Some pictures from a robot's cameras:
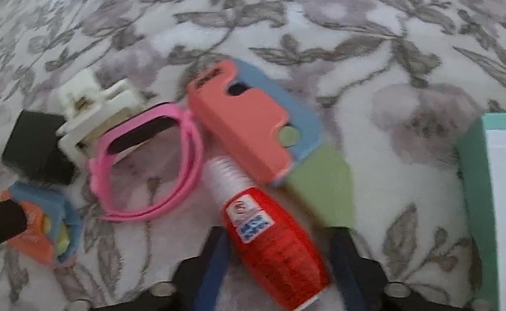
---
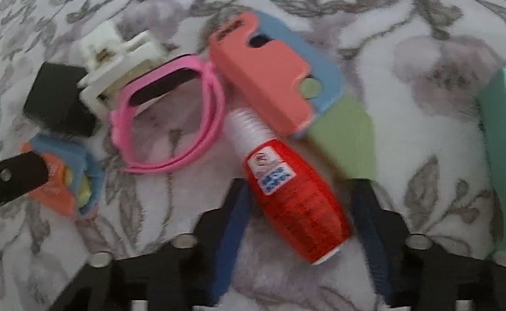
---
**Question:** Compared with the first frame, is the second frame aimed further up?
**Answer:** no

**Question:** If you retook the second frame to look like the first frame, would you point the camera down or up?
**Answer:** up

